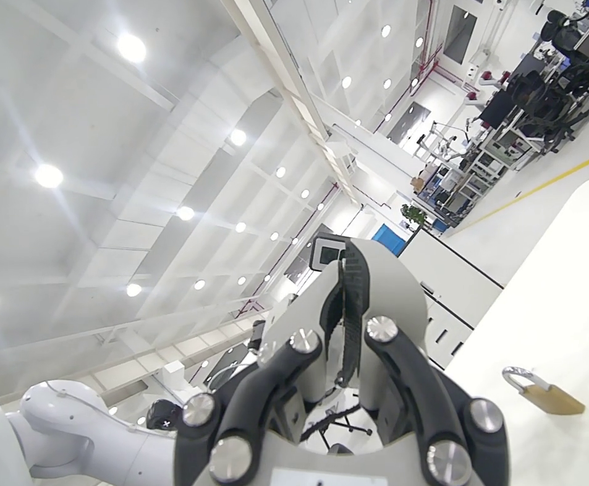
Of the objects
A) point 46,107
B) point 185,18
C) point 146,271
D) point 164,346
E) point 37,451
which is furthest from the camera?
point 164,346

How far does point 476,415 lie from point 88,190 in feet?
13.672

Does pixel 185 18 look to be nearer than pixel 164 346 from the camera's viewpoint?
Yes

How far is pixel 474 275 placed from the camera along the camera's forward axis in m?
1.917

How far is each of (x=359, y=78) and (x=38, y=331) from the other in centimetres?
695.0

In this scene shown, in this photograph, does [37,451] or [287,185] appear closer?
[37,451]

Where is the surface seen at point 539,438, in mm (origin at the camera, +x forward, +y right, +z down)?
(237, 237, 190)

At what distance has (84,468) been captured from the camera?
0.462 metres

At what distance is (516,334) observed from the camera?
1.258 ft

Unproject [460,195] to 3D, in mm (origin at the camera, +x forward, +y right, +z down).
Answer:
(5327, 3222, -925)

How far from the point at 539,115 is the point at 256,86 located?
12.649 ft

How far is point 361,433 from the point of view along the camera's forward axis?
2.567m

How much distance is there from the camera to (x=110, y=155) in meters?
3.600

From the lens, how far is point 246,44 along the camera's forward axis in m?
3.781

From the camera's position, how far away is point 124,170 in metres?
3.822

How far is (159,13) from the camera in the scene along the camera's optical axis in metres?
3.132

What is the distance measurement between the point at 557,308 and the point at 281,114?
5276 millimetres
